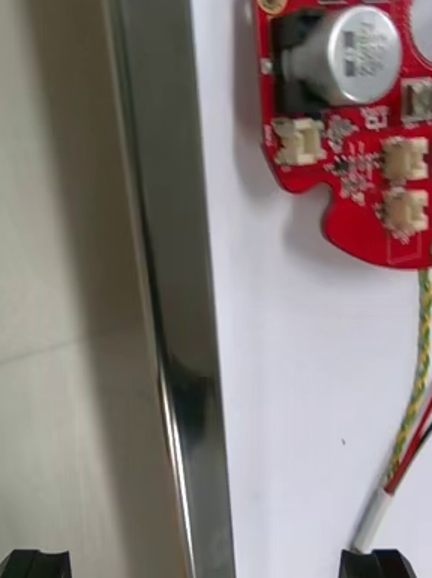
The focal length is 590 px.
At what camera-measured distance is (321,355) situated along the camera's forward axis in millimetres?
166

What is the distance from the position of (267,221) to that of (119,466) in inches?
2.79

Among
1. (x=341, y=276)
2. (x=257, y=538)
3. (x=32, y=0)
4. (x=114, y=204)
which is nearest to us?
(x=32, y=0)

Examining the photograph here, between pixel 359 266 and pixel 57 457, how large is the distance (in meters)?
0.091

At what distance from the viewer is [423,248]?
0.139 metres

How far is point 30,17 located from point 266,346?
94 mm

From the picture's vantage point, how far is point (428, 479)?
0.213 meters

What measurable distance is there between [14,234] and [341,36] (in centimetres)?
7.0

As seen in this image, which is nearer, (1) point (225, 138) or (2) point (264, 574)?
(1) point (225, 138)

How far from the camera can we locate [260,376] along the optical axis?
0.520 ft

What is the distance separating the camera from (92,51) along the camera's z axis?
0.108m

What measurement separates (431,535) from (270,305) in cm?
13.7

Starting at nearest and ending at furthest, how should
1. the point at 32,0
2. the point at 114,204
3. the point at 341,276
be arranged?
the point at 32,0, the point at 114,204, the point at 341,276

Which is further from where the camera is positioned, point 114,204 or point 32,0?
point 114,204

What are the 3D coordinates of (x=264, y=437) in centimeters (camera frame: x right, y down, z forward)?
(1.4, 4.2, 16.8)

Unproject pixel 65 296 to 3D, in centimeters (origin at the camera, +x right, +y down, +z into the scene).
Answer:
(-3.2, 0.2, 12.4)

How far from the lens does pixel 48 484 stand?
0.458 feet

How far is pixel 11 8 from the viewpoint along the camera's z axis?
0.328ft

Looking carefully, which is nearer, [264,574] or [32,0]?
[32,0]

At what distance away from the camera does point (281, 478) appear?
0.178m

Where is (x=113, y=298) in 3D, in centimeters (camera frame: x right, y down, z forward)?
(-2.2, 0.2, 12.9)

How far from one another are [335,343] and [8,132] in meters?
0.103

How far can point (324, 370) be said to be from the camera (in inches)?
6.65
